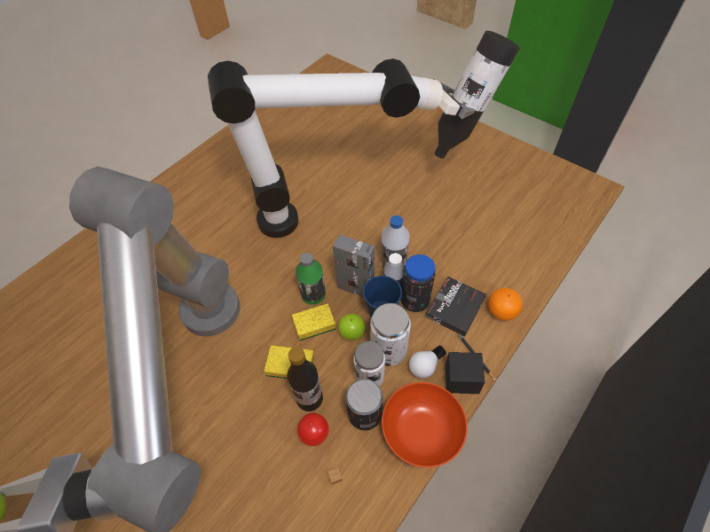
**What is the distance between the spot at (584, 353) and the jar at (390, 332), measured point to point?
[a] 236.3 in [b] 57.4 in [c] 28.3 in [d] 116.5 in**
[b] 57.4 in

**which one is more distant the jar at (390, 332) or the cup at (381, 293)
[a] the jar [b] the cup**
[b] the cup

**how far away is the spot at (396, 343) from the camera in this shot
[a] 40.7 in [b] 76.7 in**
[a] 40.7 in

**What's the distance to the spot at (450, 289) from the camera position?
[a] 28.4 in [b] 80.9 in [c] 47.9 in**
[c] 47.9 in

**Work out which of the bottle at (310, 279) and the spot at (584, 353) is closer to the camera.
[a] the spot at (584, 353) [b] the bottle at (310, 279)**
[b] the bottle at (310, 279)

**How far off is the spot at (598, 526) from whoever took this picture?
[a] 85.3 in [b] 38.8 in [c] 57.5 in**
[b] 38.8 in

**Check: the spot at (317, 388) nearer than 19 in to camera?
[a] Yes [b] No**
[b] No

